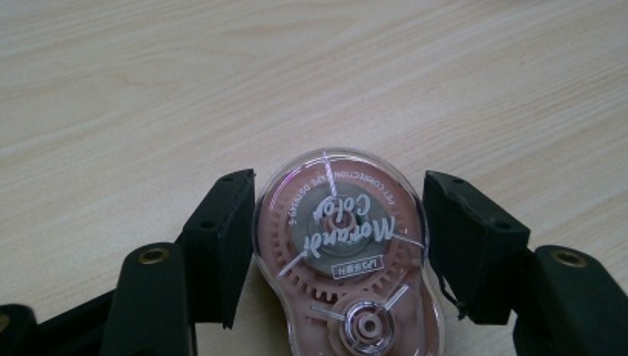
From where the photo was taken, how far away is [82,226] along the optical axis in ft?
0.40

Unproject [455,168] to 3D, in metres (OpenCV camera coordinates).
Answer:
(0.055, -0.004, 0.131)

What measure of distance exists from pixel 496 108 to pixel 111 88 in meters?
0.17

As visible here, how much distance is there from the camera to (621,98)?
0.15 metres

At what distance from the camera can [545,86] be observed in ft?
0.49

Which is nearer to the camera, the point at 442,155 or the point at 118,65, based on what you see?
the point at 442,155

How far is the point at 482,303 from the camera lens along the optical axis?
7.2cm

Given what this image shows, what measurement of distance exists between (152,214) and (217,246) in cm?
6.9

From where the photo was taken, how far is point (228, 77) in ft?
0.51

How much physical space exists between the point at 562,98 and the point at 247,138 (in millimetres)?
139

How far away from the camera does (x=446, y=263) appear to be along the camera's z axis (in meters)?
0.08

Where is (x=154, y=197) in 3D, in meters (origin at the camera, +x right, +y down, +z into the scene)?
(-0.061, 0.007, 0.127)

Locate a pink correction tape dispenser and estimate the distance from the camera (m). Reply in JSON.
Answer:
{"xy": [347, 264], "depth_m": 0.080}

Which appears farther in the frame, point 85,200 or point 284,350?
point 85,200

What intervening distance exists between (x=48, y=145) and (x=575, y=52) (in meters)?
0.24

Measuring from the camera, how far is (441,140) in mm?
137

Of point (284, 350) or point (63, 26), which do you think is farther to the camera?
point (63, 26)

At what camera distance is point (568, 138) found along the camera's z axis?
0.449 ft
